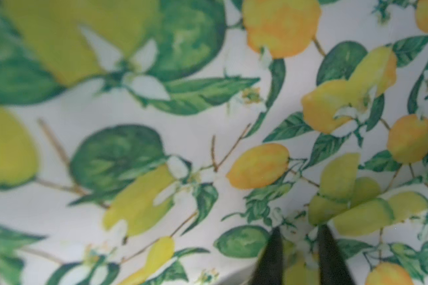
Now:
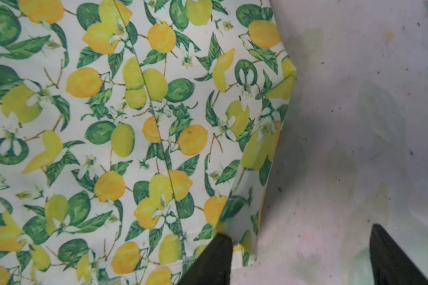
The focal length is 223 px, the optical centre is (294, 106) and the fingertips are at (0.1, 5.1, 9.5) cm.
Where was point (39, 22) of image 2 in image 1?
[257, 50]
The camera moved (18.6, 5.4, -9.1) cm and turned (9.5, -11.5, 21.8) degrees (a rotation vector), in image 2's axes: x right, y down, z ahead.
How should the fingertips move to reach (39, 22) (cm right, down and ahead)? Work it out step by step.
In image 1: (257, 50)
Lens distortion: small
Without the rotation = (257, 50) rotated by (-9.5, 11.5, -21.8) degrees = (291, 97)
Disparity in x = 291 − 39 = 252 px
Pixels from centre = 291 − 294 = -3 px
Depth = (focal length × move right − pixels from centre × move ahead) ÷ disparity = (223 × 18.6 − (-3) × (-9.1)) ÷ 252 = (4147.8 − 27.3) ÷ 252 = 4120.5 ÷ 252 = 16.4 cm
Right of the camera ≈ -18.8 cm
Down from the camera ≈ -5.7 cm
From the fingertips = (right, down, depth) − fingertips = (-18.8, -5.7, 16.4) − (0.1, 5.1, 9.5) = (-18.9, -10.8, 6.9) cm
Between the fingers? no
